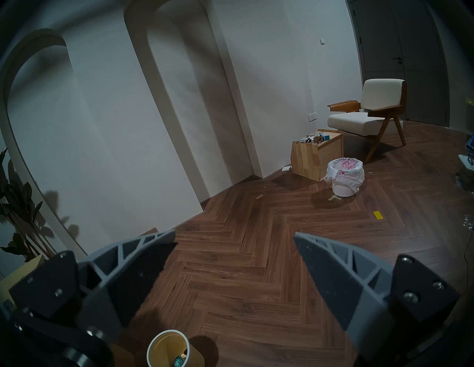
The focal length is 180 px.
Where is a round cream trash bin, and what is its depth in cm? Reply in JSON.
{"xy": [170, 344], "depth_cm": 72.1}
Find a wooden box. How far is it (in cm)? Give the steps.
Position in the image: (310, 158)
Edges: (290, 153), (342, 157)
Size in the image = sqrt((342 - 290)^2 + (157 - 153)^2) = 52 px
Actual size: about 52.5 cm
Depth = focal length * actual size / size in the image = 180 * 52.5 / 52 = 181.7 cm
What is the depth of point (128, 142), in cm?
139.2
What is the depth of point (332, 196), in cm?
149.8
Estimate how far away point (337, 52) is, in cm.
242.1
